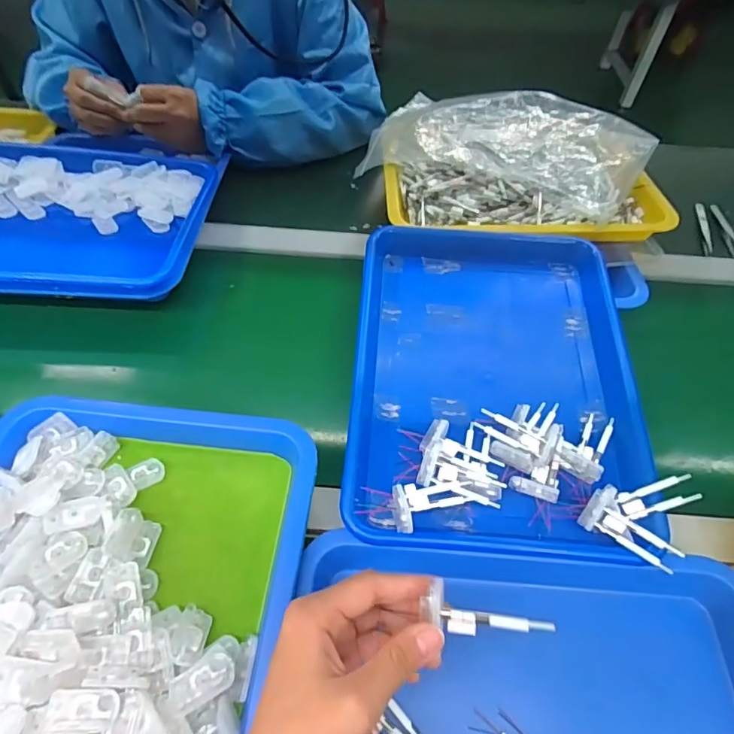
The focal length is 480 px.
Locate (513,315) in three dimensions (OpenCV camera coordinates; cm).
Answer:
(15.1, -5.3, 50.0)

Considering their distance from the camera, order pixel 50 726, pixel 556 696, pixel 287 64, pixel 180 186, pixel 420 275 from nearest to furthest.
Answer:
pixel 50 726 < pixel 556 696 < pixel 420 275 < pixel 180 186 < pixel 287 64

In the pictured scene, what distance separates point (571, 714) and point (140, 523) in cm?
35.4

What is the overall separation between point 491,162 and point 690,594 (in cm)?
47.8

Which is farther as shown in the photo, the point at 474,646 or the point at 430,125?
the point at 430,125

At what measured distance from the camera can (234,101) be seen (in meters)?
0.658

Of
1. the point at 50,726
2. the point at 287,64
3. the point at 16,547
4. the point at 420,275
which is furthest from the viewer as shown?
the point at 287,64

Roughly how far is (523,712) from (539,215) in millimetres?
489

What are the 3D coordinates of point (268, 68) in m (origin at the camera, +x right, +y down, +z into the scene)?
(-0.147, -0.448, 0.727)

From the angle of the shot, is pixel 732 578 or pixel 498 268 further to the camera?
pixel 498 268

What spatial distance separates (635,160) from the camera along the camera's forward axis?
58.2cm

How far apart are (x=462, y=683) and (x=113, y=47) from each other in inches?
38.11

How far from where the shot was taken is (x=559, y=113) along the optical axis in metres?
0.630

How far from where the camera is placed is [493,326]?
19.39 inches

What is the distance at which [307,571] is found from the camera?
1.147 ft

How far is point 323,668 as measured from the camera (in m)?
0.225

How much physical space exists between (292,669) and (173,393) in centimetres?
42.8

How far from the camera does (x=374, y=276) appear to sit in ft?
1.624

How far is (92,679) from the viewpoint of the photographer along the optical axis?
281 mm

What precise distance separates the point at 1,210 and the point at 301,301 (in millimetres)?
364

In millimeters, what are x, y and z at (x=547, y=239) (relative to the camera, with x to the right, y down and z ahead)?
(194, -137, 521)

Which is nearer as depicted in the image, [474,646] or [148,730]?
[148,730]

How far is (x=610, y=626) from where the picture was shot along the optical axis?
0.380 m
